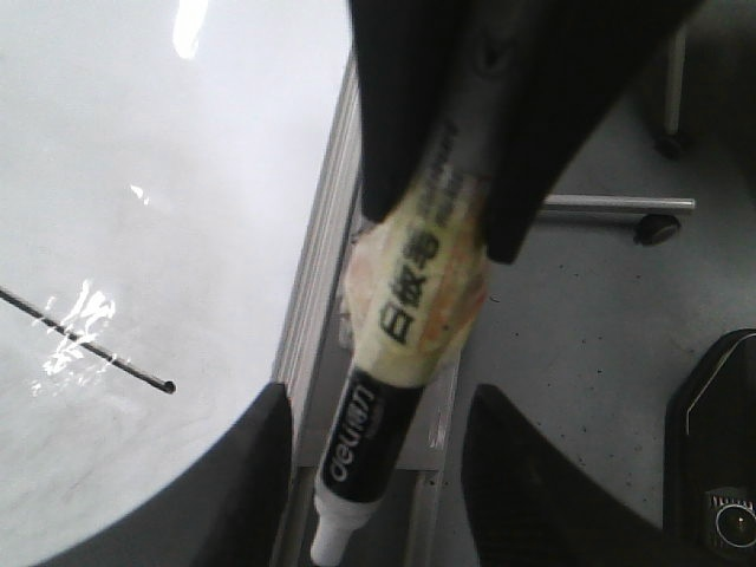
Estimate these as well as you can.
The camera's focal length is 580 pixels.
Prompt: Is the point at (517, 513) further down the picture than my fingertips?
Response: yes

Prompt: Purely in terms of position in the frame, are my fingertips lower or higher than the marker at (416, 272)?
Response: lower

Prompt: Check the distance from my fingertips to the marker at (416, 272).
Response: 3.7 centimetres

